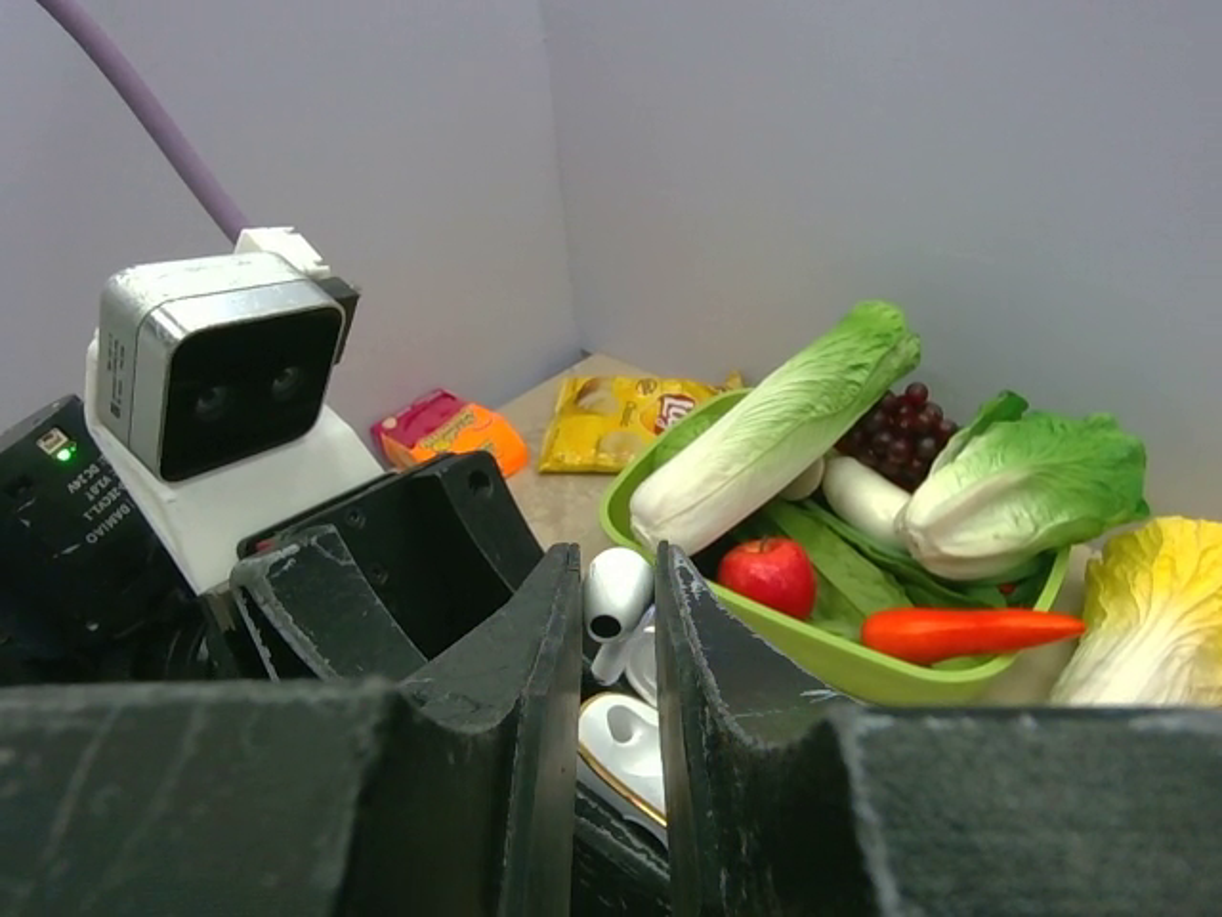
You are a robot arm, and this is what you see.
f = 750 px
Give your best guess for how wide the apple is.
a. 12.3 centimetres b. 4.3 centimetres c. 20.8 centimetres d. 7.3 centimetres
d
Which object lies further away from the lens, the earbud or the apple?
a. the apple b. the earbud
a
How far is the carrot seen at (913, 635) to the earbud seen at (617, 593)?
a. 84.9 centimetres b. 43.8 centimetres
b
